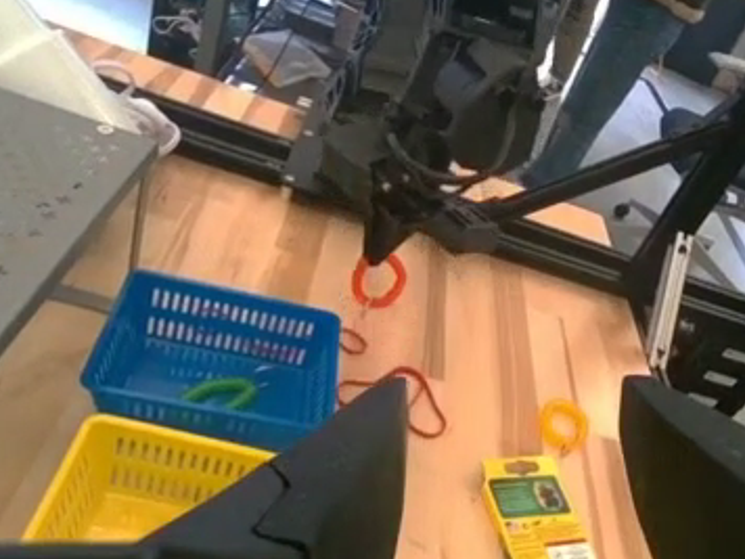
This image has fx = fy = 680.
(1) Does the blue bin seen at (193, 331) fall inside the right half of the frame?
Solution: no
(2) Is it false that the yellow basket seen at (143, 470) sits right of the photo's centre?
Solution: yes
